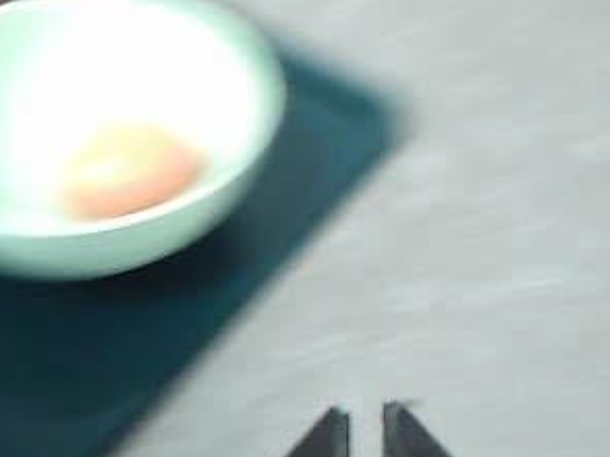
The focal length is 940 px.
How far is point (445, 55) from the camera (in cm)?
50.1
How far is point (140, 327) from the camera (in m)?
0.355
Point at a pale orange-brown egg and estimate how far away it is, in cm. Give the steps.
Pixel: (131, 167)
Edges: (63, 188), (189, 146)
Apparent size = sqrt((189 - 63)**2 + (188 - 146)**2) = 133 px
Real size ~ 5.1 cm
Distance = focal length * real size / apparent size = 940 * 5.1 / 133 = 36.0 cm
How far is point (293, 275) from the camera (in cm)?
38.6
